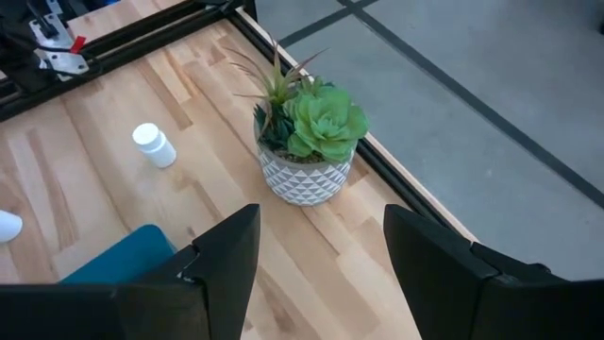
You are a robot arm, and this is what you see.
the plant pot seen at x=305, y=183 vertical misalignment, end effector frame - down: 10 cm
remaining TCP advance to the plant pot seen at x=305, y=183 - 26 cm
